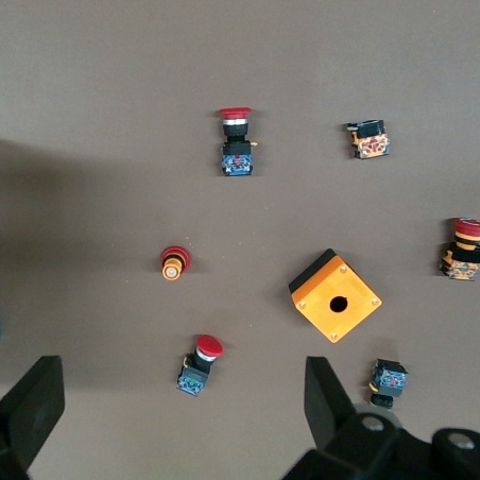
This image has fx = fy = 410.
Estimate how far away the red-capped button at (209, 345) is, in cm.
53.1
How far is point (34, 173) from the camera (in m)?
0.516
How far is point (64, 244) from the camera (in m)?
0.539
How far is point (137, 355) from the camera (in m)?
0.578
